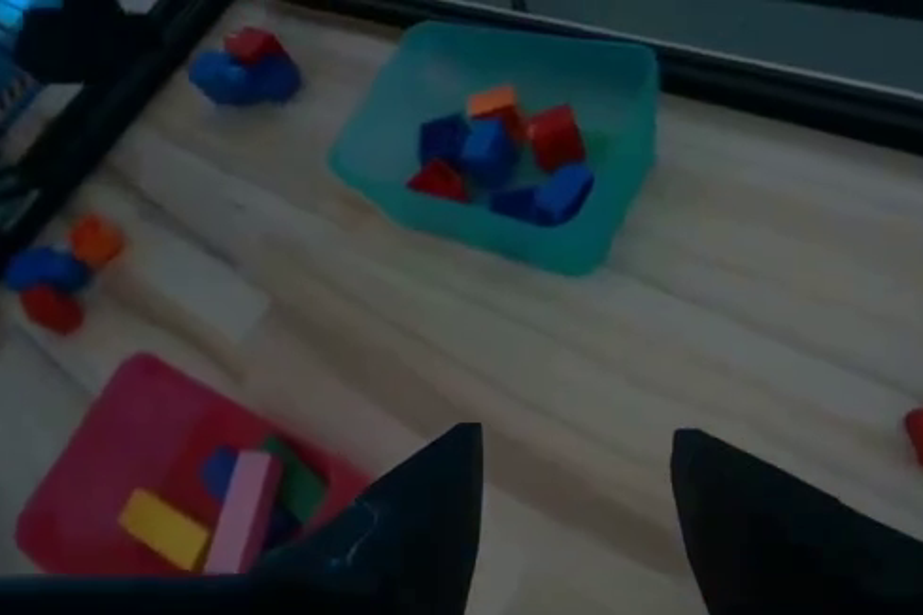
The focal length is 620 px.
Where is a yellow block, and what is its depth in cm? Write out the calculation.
Position in the image: (153, 521)
Edge pixels: (152, 548), (176, 510)
Apparent size = sqrt((176 - 152)**2 + (548 - 510)**2) = 45 px
Actual size ~ 2.6 cm
Depth = focal length * actual size / apparent size = 620 * 2.6 / 45 = 35.8 cm
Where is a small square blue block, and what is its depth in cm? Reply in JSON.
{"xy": [442, 132], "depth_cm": 41.9}
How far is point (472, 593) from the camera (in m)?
0.319
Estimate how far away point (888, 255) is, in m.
0.320
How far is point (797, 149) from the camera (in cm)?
36.1
